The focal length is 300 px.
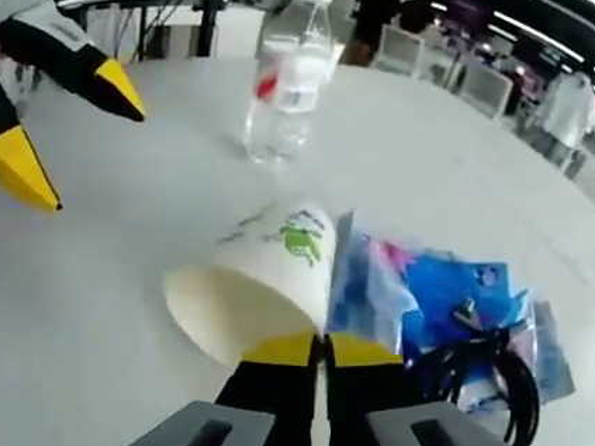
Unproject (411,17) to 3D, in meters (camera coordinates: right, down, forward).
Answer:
(1.168, -2.143, 2.410)

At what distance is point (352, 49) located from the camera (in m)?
2.935

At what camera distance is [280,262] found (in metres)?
0.116

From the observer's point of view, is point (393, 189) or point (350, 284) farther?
point (393, 189)

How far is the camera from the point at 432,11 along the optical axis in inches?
91.69

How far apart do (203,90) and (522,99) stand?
3148 mm

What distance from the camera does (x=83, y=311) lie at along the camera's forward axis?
0.452 ft

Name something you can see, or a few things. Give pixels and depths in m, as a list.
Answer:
- white table [90, 324]: 0.134 m

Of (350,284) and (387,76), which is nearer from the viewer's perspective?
(350,284)

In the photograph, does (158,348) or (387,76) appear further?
(387,76)

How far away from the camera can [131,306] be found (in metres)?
0.152

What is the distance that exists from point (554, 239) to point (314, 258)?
0.422 m

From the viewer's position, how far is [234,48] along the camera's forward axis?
1.695m

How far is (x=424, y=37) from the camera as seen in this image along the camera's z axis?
2516 millimetres

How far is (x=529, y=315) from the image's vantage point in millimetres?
145

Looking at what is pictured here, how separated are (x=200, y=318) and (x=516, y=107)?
123.27 inches

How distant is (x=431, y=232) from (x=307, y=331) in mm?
201

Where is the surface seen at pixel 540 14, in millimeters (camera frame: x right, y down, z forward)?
(3729, -3174, 2546)
